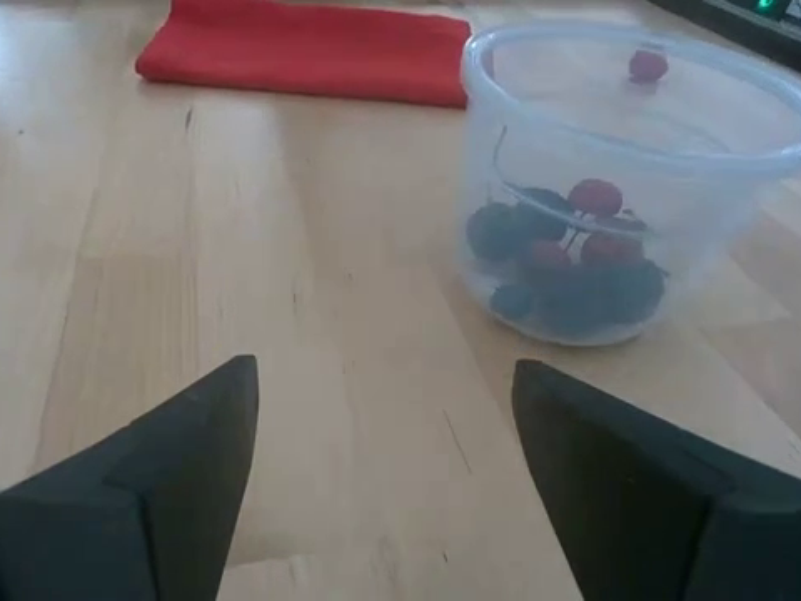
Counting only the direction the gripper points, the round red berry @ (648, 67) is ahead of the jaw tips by 5.1 inches.
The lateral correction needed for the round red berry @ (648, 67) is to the right.
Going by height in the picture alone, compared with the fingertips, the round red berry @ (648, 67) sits higher.
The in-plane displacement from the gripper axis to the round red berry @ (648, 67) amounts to 4.2 inches right and 2.7 inches up.
